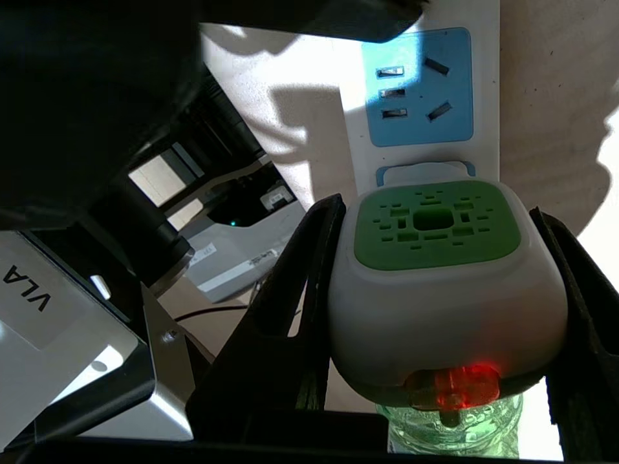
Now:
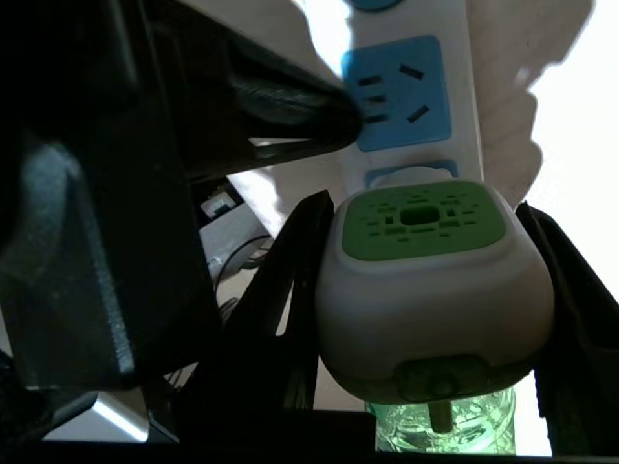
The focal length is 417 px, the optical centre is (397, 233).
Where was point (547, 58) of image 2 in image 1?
out of view
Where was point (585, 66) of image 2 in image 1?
out of view
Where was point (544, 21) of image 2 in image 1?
out of view
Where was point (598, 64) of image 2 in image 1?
out of view
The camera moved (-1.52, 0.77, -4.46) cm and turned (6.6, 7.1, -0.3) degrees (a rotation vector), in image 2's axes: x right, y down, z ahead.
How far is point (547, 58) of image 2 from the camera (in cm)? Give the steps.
Same point in image 1: out of view, so can't triangulate
Depth by eye ≈ 18.2 cm
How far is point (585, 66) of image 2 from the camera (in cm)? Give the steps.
Same point in image 1: out of view, so can't triangulate
Depth by eye ≈ 18.3 cm
